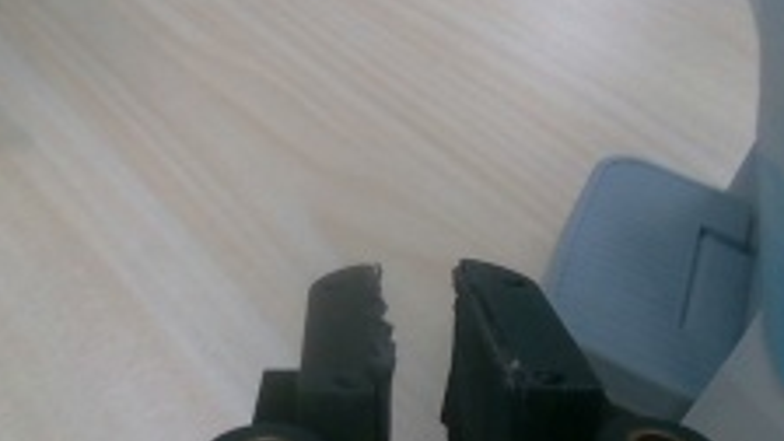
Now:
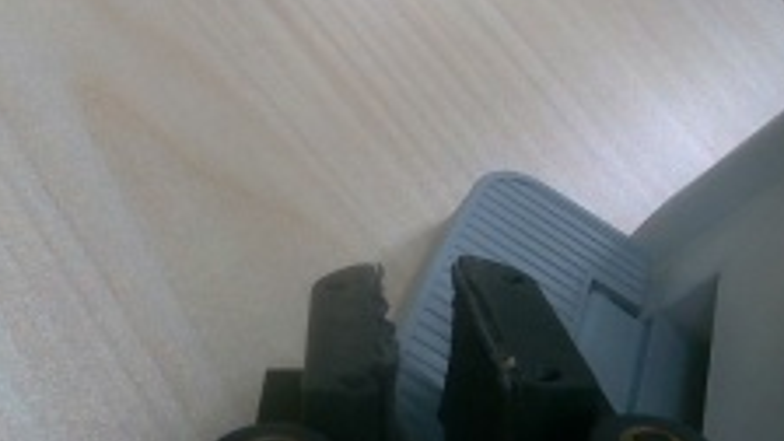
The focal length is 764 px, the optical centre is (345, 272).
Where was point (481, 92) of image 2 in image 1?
[596, 155]
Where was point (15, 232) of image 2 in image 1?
[287, 302]
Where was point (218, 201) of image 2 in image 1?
[404, 265]
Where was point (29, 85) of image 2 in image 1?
[281, 220]
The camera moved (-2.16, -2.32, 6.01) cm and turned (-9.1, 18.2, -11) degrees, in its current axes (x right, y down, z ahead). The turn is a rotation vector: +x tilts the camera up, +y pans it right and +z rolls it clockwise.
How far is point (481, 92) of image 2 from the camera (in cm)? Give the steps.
In image 1: (596, 155)
Lens distortion: small
With the camera's turn undone = (596, 155) rotated by (9.1, -18.2, 11) degrees = (378, 63)
Parallax in x = 378 - 481 = -103 px
Pixels from centre = 378 - 345 = 33 px
Depth = (focal length × move right - pixels from centre × move ahead) / parallax = (764 × (-2.16) - 33 × 6.01) / (-103) = (-1650.24 - 198.33) / (-103) = -1848.57 / (-103) = 17.9 cm
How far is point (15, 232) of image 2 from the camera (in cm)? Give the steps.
In image 1: (287, 302)
Lens distortion: small
With the camera's turn undone = (287, 302) rotated by (9.1, -18.2, 11) degrees = (34, 140)
Parallax in y = 140 - 232 = -92 px
Pixels from centre = 140 - 272 = -132 px
Depth = (focal length × move down - pixels from centre × move ahead) / parallax = (764 × (-2.32) - (-132) × 6.01) / (-92) = (-1772.48 - (-793.32)) / (-92) = -979.16 / (-92) = 10.6 cm
